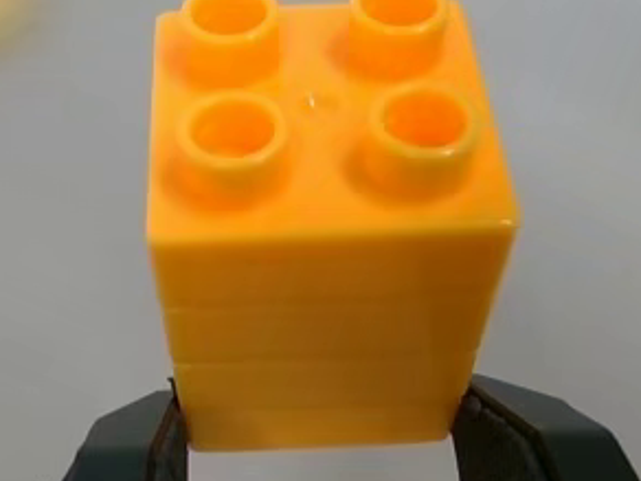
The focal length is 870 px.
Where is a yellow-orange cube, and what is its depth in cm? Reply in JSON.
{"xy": [334, 214], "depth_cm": 7.9}
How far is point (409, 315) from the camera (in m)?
0.086
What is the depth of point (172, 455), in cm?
8.9
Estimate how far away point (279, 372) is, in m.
0.093
